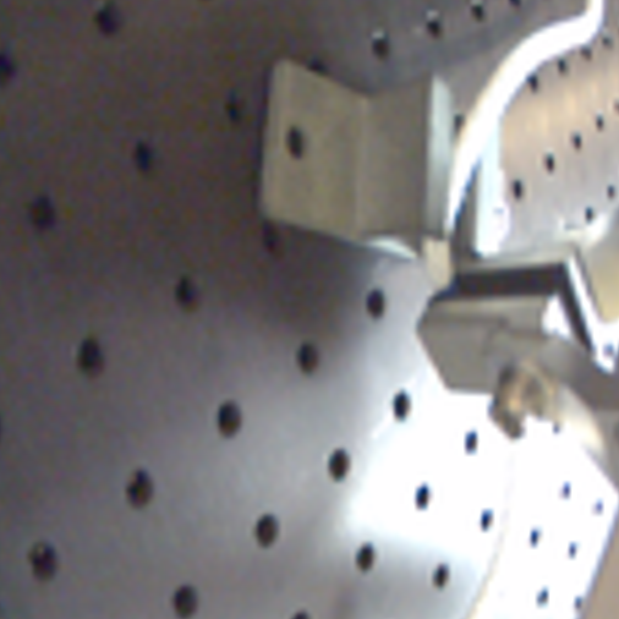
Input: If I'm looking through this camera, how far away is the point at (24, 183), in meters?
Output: ~0.105 m
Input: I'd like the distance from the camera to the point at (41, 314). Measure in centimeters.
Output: ~10.8 cm
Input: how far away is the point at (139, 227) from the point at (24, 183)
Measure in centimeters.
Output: ~2.6 cm
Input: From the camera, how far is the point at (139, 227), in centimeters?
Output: ~12.0 cm
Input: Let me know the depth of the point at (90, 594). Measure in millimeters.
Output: ~114 mm
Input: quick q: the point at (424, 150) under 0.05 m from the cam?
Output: no
